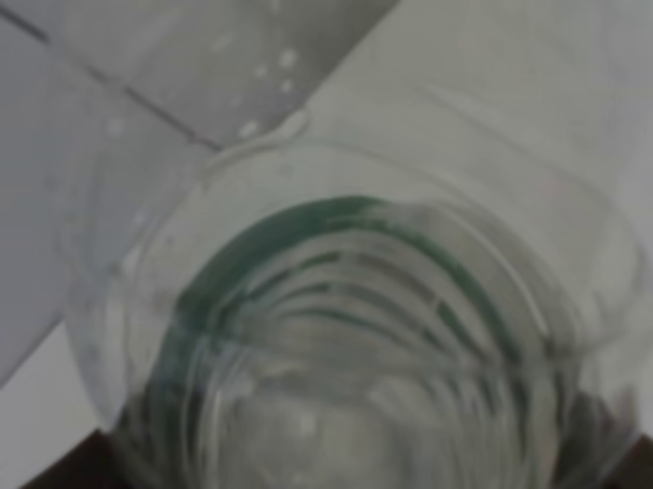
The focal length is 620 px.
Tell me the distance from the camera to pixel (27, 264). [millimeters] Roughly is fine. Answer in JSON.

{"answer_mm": 378}

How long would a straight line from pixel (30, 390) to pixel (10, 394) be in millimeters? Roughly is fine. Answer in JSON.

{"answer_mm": 26}

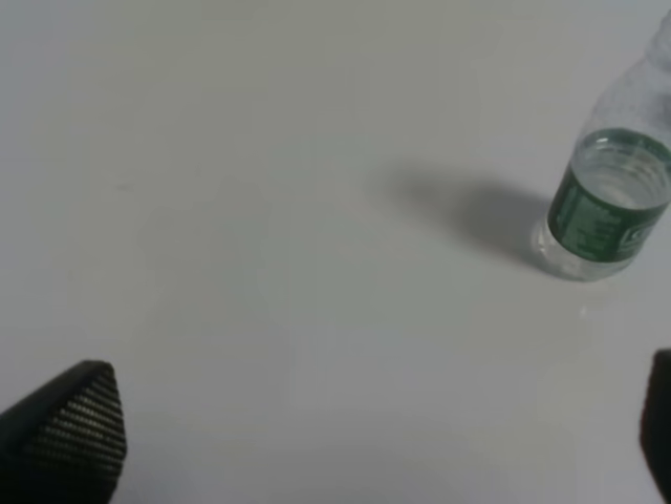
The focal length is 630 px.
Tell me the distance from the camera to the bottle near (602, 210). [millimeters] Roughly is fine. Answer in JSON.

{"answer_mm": 334}

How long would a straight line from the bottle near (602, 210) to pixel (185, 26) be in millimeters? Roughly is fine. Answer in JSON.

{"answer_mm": 398}

